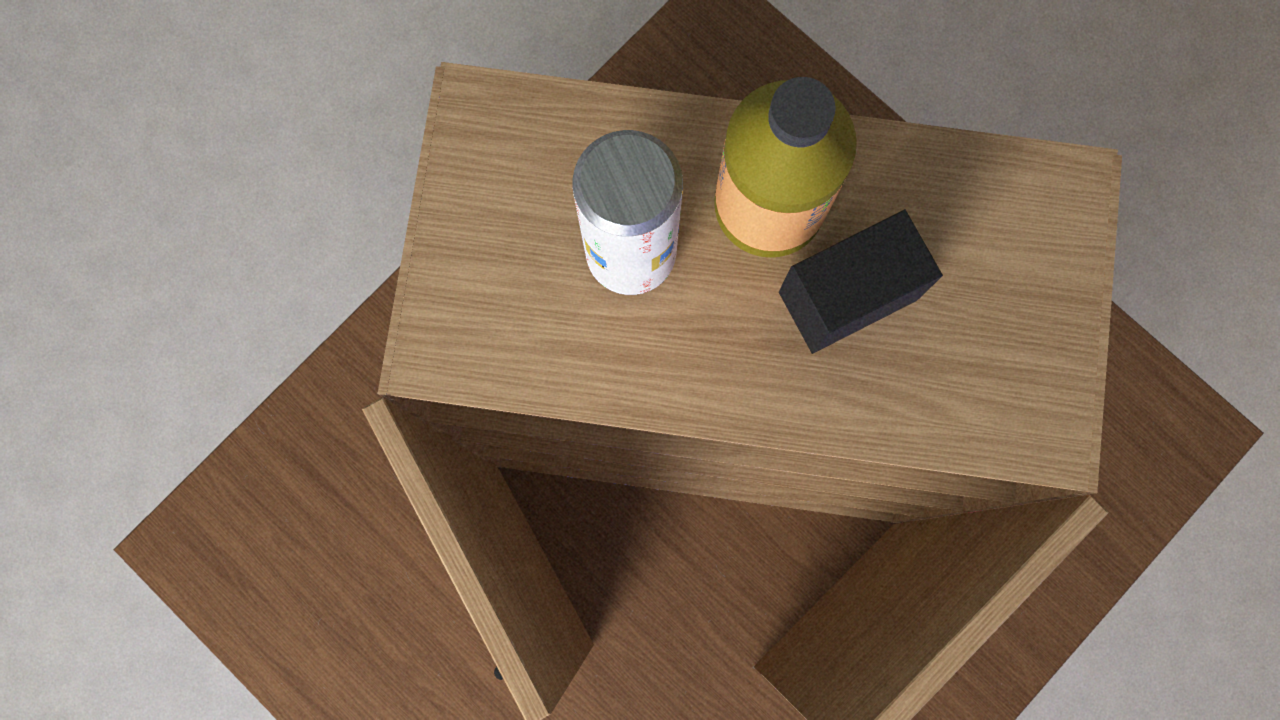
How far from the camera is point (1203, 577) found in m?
2.10

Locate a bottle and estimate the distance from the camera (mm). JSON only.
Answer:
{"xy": [783, 166], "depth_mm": 572}

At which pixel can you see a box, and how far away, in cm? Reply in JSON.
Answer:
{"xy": [859, 281], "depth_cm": 62.3}

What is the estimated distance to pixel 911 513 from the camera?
106.5cm

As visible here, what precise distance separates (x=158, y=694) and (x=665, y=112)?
5.863 feet

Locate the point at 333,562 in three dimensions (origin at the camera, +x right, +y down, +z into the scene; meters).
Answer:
(-0.313, 0.207, 1.198)

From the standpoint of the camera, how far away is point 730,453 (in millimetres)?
806

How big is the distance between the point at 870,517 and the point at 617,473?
0.952 ft

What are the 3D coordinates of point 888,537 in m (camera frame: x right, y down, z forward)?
(0.244, 0.174, 1.153)

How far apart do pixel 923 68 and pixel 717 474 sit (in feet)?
5.13

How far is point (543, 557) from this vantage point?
45.53 inches

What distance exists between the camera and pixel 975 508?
0.90 metres

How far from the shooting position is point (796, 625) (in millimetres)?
1168

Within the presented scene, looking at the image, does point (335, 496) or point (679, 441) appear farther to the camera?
point (335, 496)

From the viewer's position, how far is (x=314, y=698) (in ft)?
3.86

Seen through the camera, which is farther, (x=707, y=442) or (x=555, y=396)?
(x=707, y=442)

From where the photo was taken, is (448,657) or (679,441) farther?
(448,657)

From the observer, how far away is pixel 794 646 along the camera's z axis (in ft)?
3.52

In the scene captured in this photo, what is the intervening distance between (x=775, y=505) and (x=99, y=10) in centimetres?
182.6
